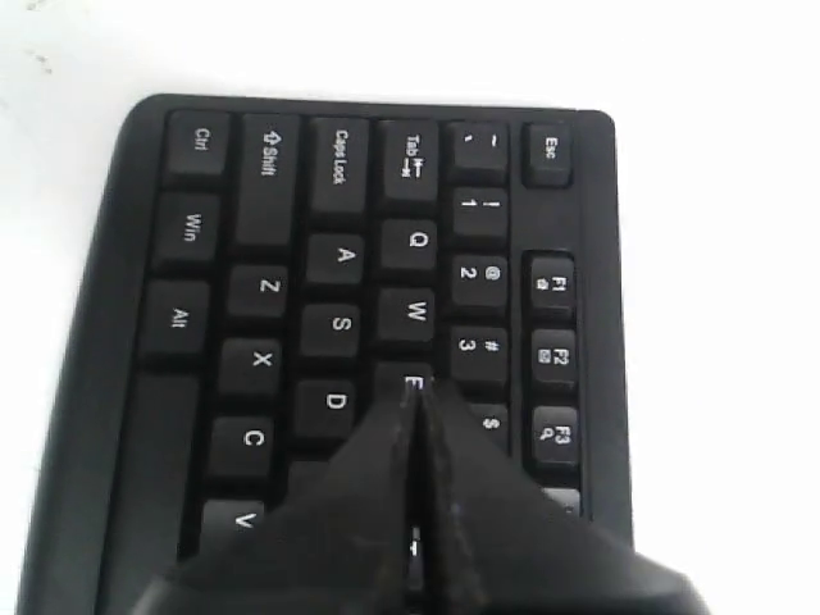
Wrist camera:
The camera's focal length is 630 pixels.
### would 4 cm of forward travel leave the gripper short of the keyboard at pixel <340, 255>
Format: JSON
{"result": true}

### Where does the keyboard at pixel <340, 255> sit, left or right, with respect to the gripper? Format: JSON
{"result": "left"}

